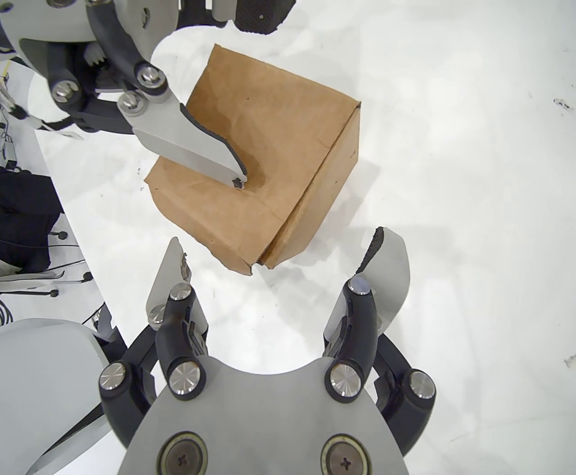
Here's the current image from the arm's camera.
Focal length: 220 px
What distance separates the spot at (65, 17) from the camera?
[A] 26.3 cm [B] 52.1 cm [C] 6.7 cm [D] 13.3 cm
C
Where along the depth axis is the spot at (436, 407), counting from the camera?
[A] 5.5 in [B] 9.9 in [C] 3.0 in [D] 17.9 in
A
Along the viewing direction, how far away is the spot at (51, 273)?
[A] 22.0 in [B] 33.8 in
B
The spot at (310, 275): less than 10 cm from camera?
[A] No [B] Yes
A
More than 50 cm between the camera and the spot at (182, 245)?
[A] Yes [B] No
B
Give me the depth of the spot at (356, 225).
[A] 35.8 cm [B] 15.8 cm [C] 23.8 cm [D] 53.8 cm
B
